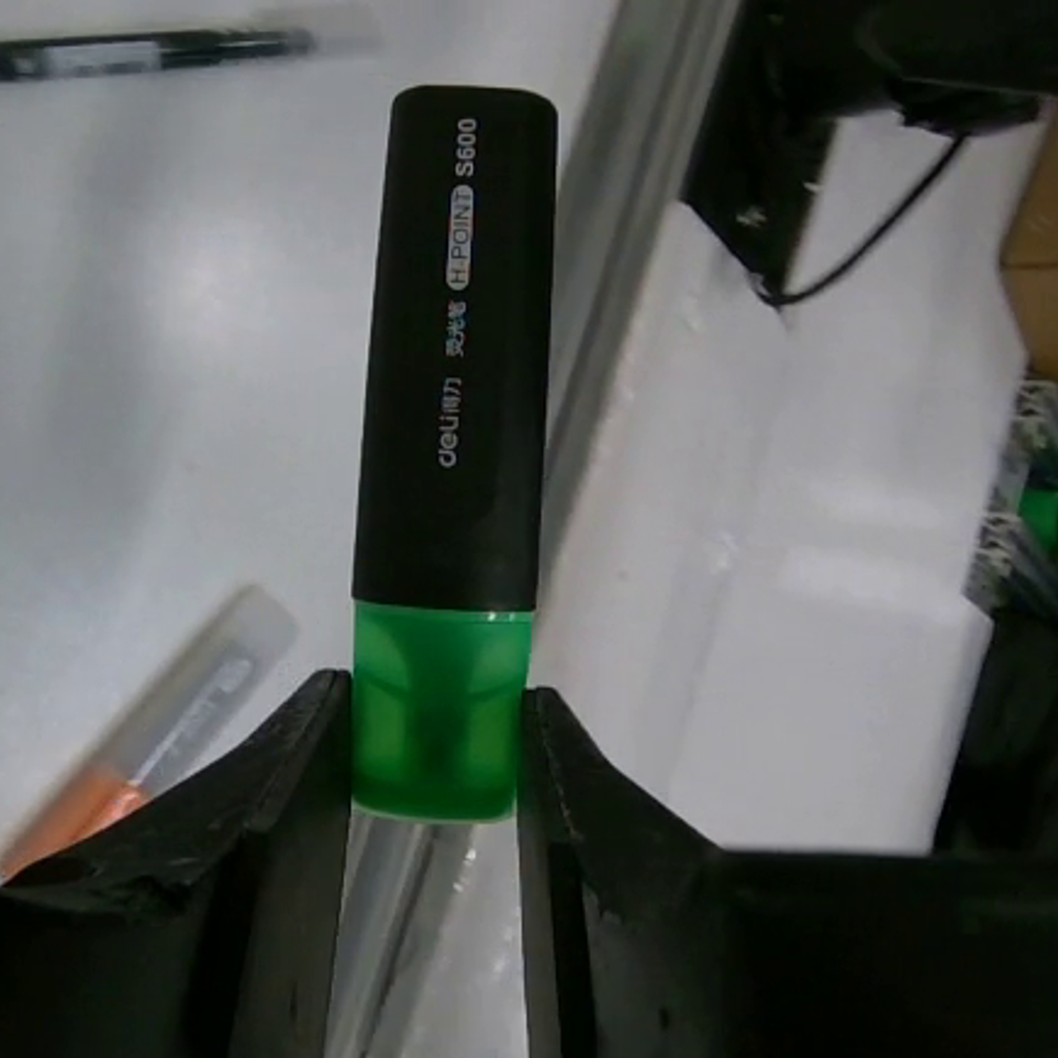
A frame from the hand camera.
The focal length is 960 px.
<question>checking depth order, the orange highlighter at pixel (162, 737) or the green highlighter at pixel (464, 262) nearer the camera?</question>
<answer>The green highlighter</answer>
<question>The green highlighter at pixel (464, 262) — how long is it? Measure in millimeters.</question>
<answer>Approximately 105 mm</answer>
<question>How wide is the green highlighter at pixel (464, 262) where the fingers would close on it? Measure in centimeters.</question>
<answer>Approximately 2.6 cm</answer>
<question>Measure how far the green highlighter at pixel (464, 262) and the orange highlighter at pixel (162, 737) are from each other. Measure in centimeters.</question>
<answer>Approximately 20.8 cm</answer>
